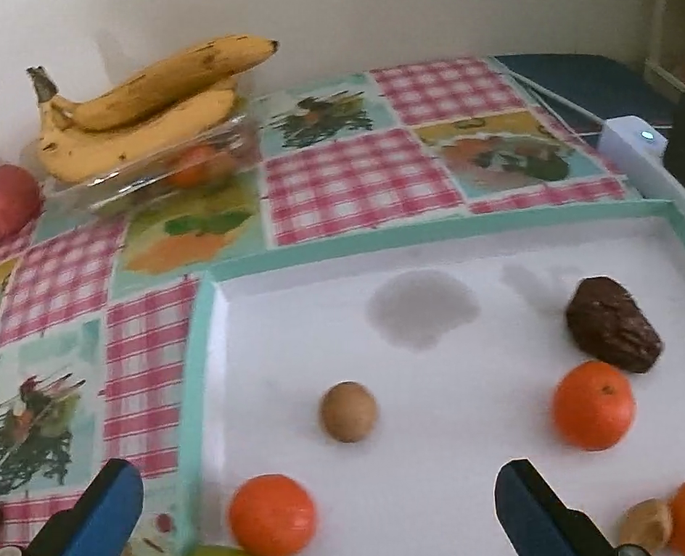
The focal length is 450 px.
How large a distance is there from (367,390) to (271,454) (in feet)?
0.18

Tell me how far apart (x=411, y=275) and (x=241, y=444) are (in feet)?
0.42

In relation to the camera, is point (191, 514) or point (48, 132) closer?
point (191, 514)

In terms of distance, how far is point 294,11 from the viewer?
0.38 m

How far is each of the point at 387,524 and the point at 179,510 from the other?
87 millimetres

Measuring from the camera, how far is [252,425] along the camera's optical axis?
20.2cm

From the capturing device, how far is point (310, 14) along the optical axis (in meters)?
0.39

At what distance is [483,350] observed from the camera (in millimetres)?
210

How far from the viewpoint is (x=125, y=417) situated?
0.721 feet

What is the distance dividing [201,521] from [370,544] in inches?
2.89

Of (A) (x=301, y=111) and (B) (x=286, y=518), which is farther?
(A) (x=301, y=111)

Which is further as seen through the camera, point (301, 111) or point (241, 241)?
point (301, 111)

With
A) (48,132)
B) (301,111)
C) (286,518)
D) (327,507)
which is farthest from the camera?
(301,111)

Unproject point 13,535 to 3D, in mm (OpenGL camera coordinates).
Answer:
(-194, -145, -175)

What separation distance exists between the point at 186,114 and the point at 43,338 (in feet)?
0.64

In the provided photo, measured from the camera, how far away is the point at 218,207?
0.32 m

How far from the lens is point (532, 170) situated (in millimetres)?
286

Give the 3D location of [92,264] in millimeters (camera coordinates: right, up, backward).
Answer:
(-189, 15, -302)

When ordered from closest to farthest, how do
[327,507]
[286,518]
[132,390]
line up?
[286,518]
[327,507]
[132,390]

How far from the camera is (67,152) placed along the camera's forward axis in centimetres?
28.8

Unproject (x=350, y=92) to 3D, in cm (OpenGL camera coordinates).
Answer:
(1.0, 18.1, -40.7)

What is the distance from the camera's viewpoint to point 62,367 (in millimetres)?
248

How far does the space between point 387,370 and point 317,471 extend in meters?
0.06
